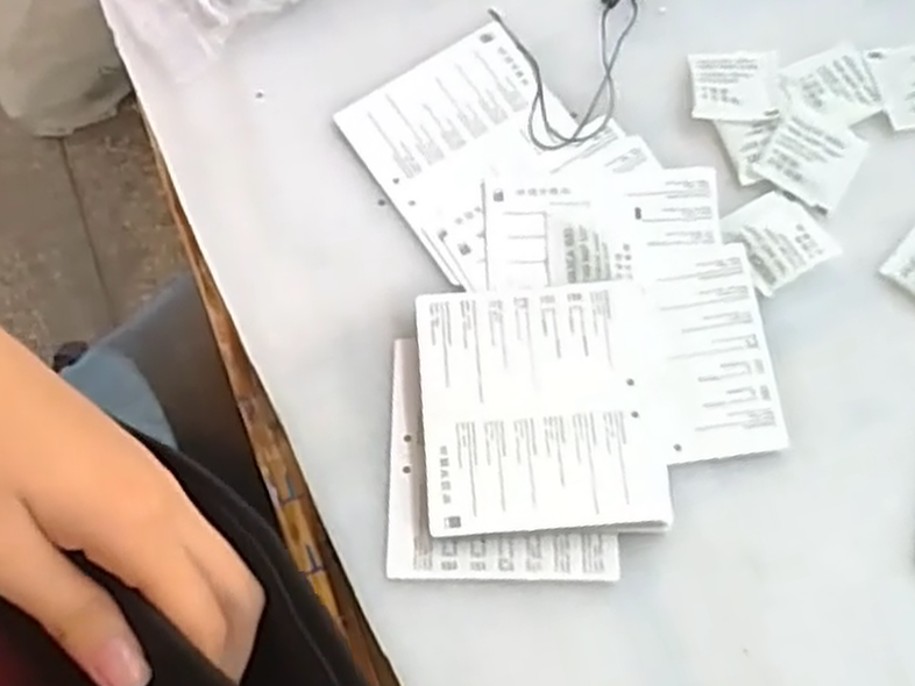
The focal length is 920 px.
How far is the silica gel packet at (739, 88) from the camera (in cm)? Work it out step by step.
Opposite edges: (689, 87), (780, 87)
Real span: about 4.1 cm
Apparent span = 780 - 689 = 91 px
Depth = focal length * real span / apparent span = 920 * 4.1 / 91 = 41.5 cm
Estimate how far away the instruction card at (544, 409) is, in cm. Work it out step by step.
Opposite edges: (422, 413), (661, 414)
Real span: about 9.7 cm
Apparent span = sqrt((661 - 422)^2 + (414 - 413)^2) = 239 px
Depth = focal length * real span / apparent span = 920 * 9.7 / 239 = 37.3 cm
